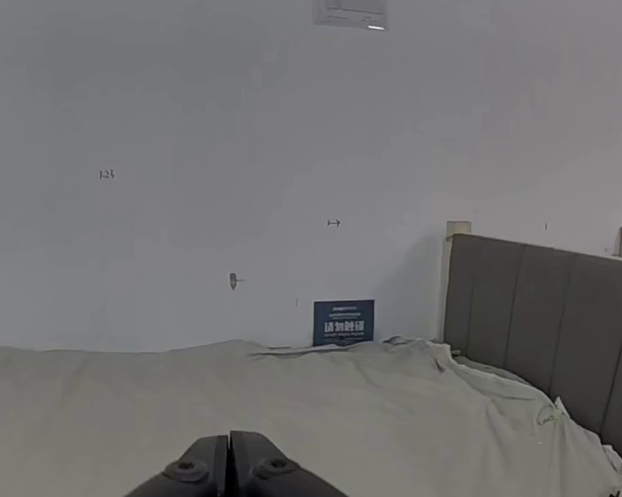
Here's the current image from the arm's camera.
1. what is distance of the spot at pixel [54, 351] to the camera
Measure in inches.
The camera is 40.0 in from the spot at pixel [54, 351].
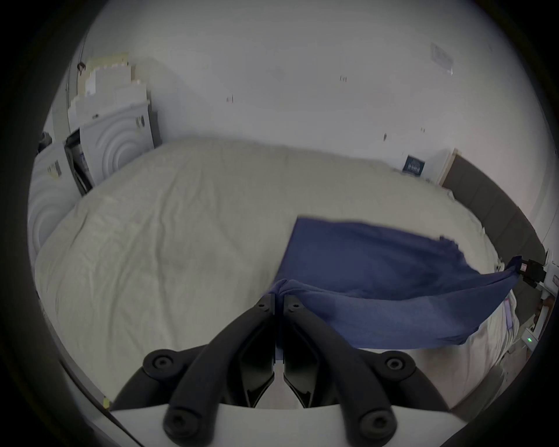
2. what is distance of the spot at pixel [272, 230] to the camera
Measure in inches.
The camera is 13.8 in from the spot at pixel [272, 230].
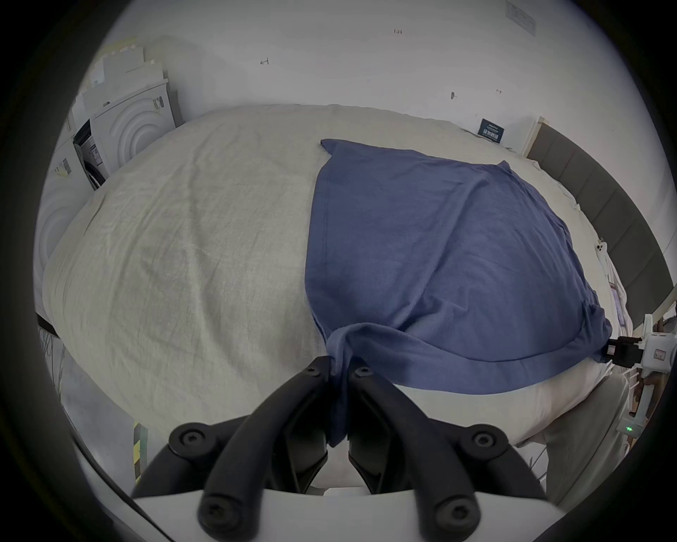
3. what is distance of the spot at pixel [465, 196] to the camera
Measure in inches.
The camera is 11.3 in from the spot at pixel [465, 196].
